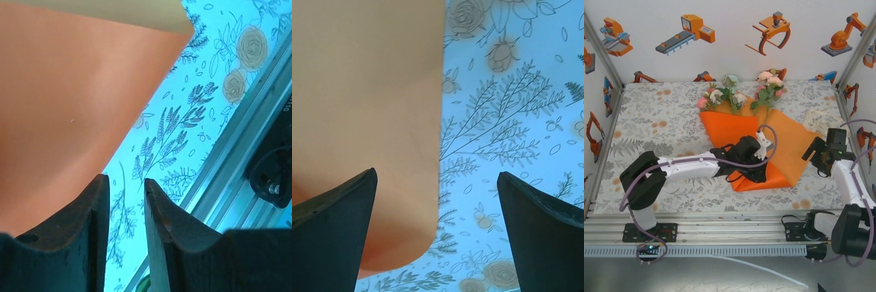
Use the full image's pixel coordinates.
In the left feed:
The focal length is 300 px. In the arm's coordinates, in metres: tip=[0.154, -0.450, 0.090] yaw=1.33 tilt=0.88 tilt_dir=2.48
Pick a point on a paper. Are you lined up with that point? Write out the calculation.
Paper: pixel (33, 98)
Going straight down, the gripper lands at: (77, 161)
Error right in the picture ~ -0.042 m
Error up in the picture ~ 0.040 m
Picture right, in the arm's axes = (cos(yaw), sin(yaw)) = (cos(1.33), sin(1.33)) = (0.238, 0.971)
Picture up, in the arm's axes = (-sin(yaw), cos(yaw)) = (-0.971, 0.238)
Move = error right * picture right + error up * picture up = -0.042 * (0.238, 0.971) + 0.040 * (-0.971, 0.238) = (-0.049, -0.031) m
New position = tip + move = (0.154, -0.450) + (-0.049, -0.031) = (0.105, -0.481) m
Distance to move = sqrt((-0.049)**2 + (-0.031)**2) = 0.058 m
Lined up (within 0.02 m)? 0.058 >= 0.02, so no
